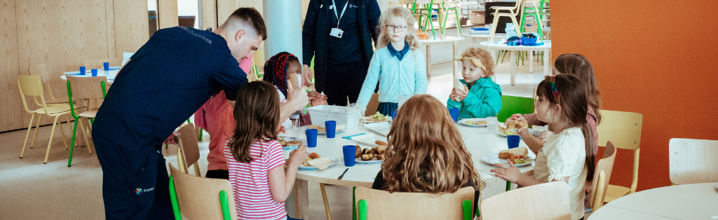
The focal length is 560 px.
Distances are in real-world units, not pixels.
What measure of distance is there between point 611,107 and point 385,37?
1.53 metres

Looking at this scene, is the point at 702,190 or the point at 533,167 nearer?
the point at 702,190

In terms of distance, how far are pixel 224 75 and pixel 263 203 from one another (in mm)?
505

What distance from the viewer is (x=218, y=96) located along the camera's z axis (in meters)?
2.62

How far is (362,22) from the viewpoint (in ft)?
13.6

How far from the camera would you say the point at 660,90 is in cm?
331

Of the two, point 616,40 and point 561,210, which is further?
point 616,40

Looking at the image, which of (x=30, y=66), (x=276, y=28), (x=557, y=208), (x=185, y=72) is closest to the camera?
(x=557, y=208)

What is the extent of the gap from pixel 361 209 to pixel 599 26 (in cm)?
246

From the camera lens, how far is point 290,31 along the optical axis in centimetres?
391

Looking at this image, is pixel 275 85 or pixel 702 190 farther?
pixel 275 85

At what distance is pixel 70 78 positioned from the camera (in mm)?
4961

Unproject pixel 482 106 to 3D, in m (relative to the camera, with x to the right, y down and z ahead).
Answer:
(0.77, -0.02, 3.46)

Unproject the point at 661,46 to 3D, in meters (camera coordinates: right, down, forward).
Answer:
(1.75, -0.37, 3.24)

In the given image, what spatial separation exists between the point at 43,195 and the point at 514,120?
134 inches

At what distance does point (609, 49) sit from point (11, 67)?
6.09 m

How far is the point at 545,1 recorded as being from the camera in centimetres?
1007

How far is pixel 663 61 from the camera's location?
3.25 meters

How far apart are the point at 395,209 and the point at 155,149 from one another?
3.48ft

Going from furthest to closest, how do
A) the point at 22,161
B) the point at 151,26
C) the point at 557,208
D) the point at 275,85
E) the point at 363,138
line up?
the point at 151,26 > the point at 22,161 > the point at 275,85 > the point at 363,138 > the point at 557,208

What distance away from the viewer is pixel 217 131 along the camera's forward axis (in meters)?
2.60

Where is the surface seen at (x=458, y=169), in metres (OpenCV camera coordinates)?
(0.33, 0.20, 1.83)

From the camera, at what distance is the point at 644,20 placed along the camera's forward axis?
3.27 m
